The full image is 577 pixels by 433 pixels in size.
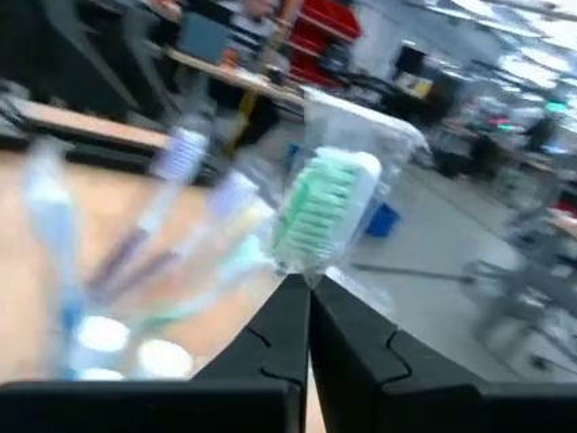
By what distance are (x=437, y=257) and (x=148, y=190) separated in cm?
318.7

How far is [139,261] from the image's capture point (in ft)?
0.89

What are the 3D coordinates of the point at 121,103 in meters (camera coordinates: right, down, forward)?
(-0.088, -0.059, 0.226)

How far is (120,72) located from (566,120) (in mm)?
5742

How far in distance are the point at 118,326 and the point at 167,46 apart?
2.07 meters

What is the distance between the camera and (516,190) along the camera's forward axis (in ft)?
17.47

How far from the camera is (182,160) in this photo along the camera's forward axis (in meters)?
0.25

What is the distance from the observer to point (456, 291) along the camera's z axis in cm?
303.1

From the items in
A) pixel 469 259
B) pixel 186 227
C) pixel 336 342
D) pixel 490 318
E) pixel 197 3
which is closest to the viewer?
pixel 336 342

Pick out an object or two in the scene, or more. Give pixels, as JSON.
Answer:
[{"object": "wrapped green-bristled toothbrush", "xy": [318, 213]}]

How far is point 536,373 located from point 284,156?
7.569 feet

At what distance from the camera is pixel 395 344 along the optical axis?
0.07 m

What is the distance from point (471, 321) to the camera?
8.925 ft

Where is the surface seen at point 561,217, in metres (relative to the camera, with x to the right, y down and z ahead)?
(1.360, 0.007, 2.271)

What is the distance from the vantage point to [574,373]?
8.750 ft

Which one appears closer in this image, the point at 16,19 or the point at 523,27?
the point at 16,19

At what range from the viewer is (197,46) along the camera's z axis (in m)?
2.05

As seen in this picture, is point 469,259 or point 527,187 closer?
point 469,259
